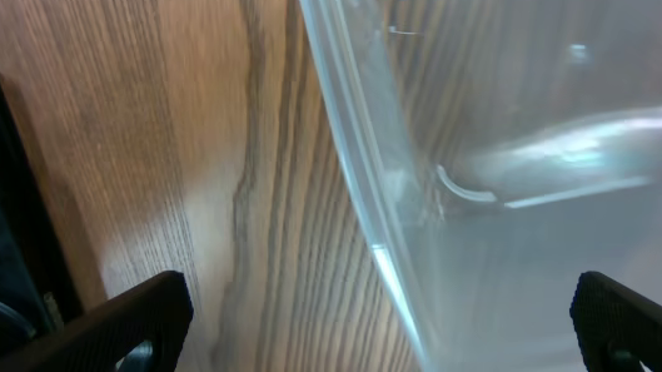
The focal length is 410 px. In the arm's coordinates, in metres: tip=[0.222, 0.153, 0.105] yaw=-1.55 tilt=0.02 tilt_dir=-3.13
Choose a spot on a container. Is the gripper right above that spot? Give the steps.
Container: pixel (549, 53)
Where the gripper would land: (384, 102)
Error right in the picture ≈ 0.080 m
Error up in the picture ≈ 0.025 m
Picture right, in the arm's axes = (cos(yaw), sin(yaw)) = (cos(-1.55), sin(-1.55)) = (0.021, -1.000)
Picture up, in the arm's axes = (-sin(yaw), cos(yaw)) = (1.000, 0.021)
Move = error right × picture right + error up × picture up = 0.080 × (0.021, -1.000) + 0.025 × (1.000, 0.021) = (0.027, -0.079) m
New position = tip + move = (0.222, 0.153) + (0.027, -0.079) = (0.249, 0.074) m
Length of the move = √(0.027² + (-0.079)²) = 0.083 m
Lined up (within 0.02 m)? 0.083 ≥ 0.02, so no
